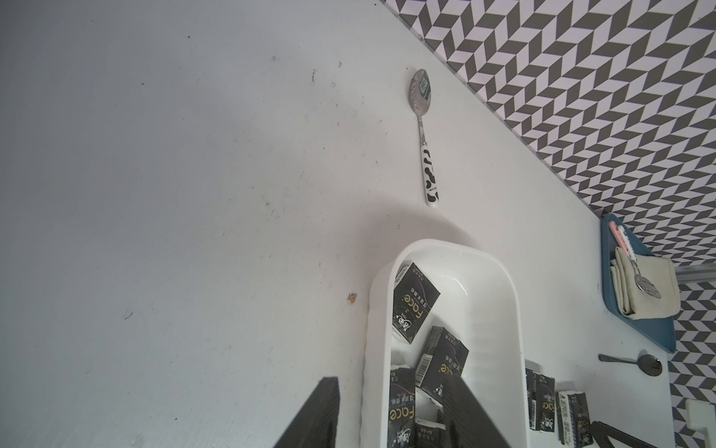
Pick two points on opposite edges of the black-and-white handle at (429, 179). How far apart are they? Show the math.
Physical size ≈ 8.8 cm
Edges: (425, 143), (433, 207)
Size in the image = sqrt((433 - 425)^2 + (207 - 143)^2) = 64 px
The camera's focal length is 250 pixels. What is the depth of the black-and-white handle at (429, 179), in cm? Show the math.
Depth = focal length * physical size / size in the image = 250 * 8.8 / 64 = 34.4 cm
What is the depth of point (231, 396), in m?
0.198
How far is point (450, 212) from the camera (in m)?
0.360
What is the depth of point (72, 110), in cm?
19.0
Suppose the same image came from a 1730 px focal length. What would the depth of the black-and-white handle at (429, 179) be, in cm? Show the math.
Depth = focal length * physical size / size in the image = 1730 * 8.8 / 64 = 237.9 cm
